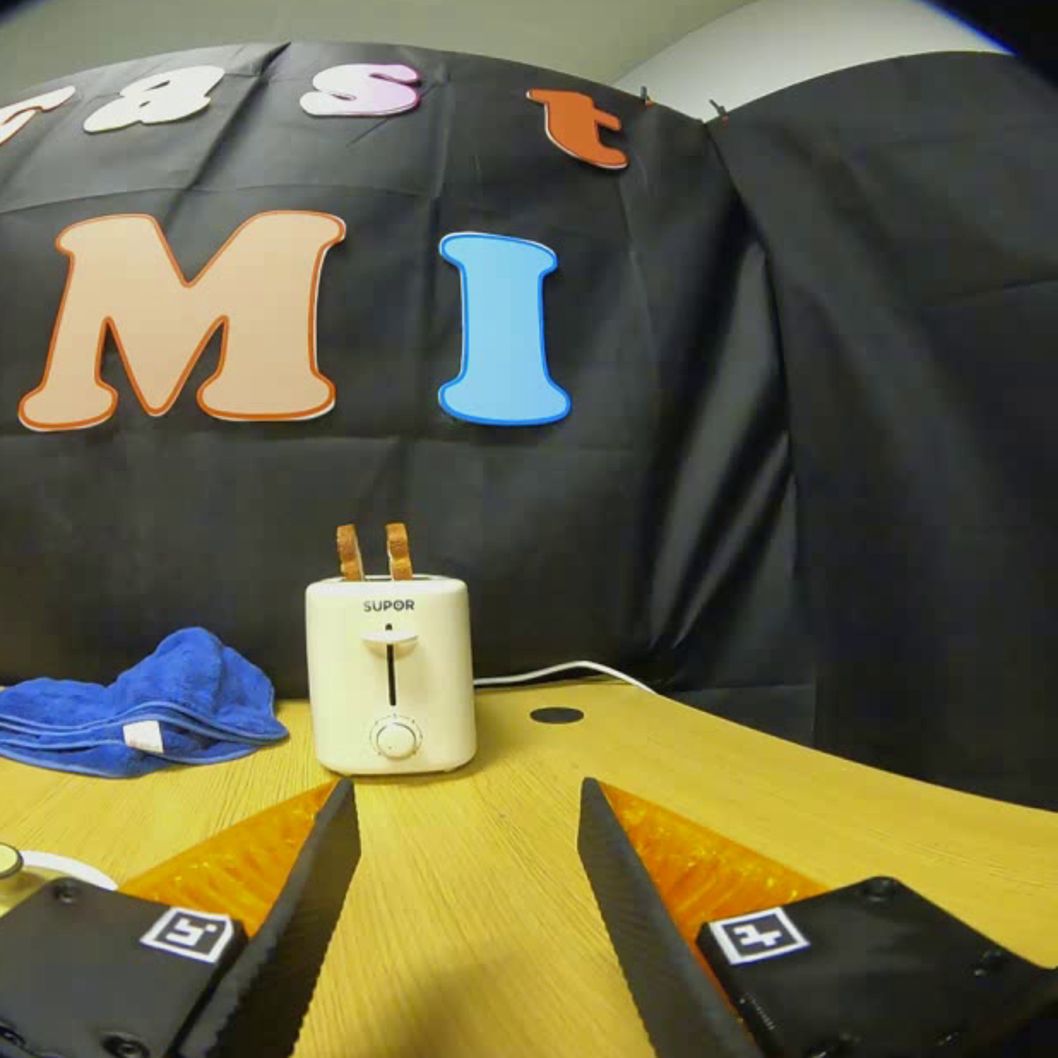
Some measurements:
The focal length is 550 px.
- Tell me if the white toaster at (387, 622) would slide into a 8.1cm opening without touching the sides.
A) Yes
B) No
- B
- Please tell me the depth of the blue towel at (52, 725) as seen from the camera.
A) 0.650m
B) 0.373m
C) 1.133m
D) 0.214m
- B
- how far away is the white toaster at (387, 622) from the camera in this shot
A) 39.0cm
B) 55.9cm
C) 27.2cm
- A
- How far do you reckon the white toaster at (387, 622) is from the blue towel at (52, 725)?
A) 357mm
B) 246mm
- A
